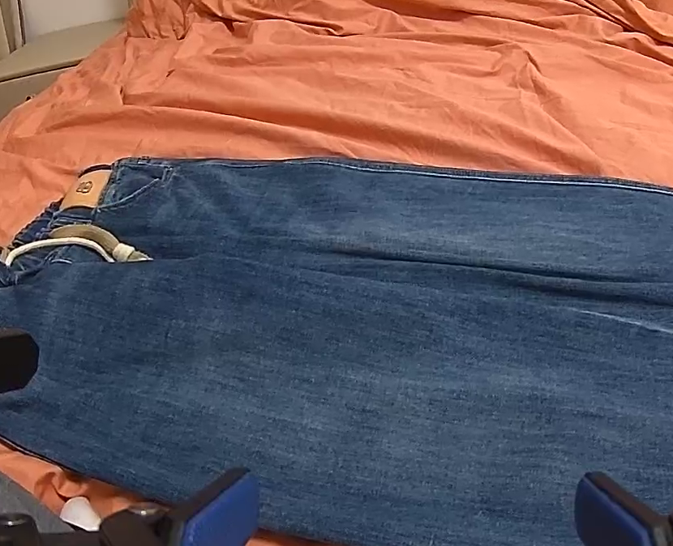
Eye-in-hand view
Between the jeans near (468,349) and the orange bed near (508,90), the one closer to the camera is the jeans.
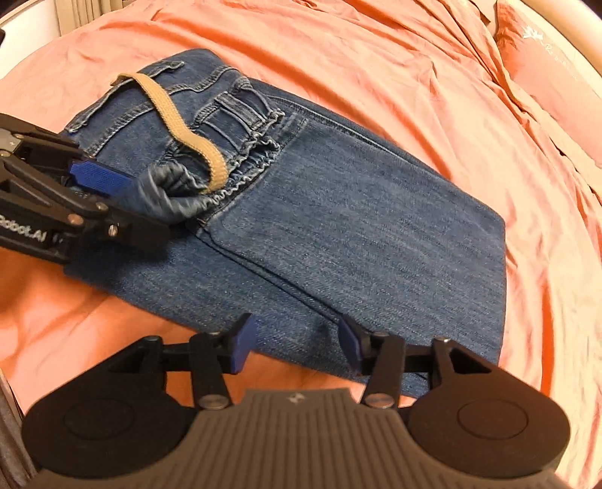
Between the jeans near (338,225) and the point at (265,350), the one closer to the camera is the point at (265,350).
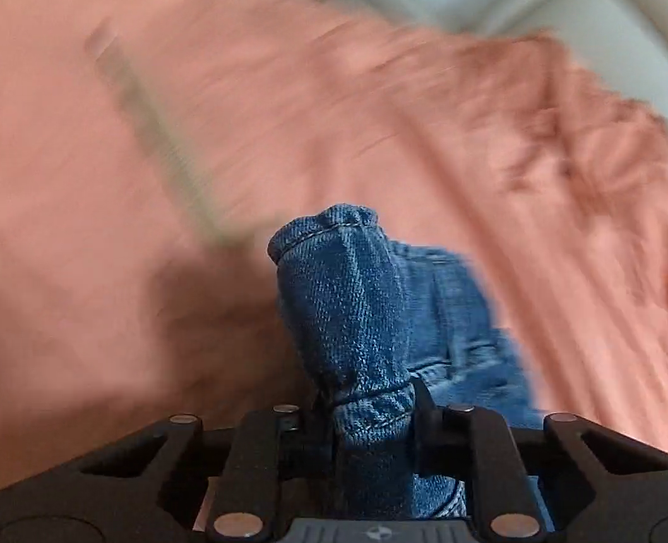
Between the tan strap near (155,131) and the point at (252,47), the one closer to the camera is the tan strap near (155,131).
